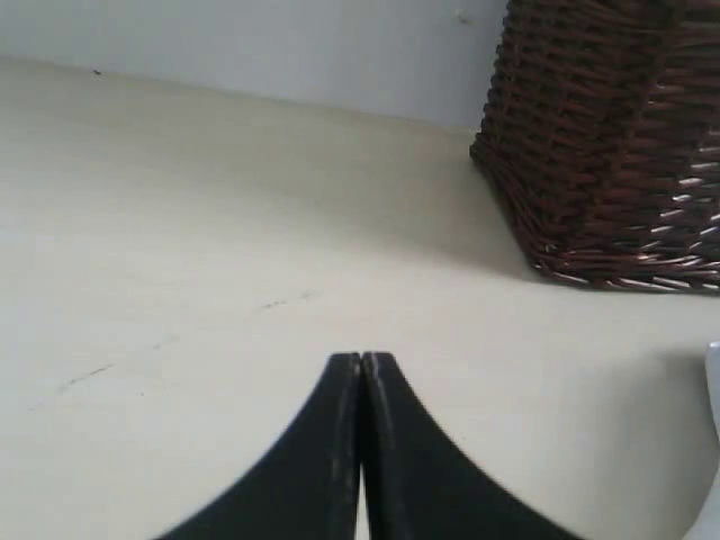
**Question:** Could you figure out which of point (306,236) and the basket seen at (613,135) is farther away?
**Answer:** point (306,236)

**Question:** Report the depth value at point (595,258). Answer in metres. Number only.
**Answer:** 0.434

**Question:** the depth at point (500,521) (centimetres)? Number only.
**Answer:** 6.1

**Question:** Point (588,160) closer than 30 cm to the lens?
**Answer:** No

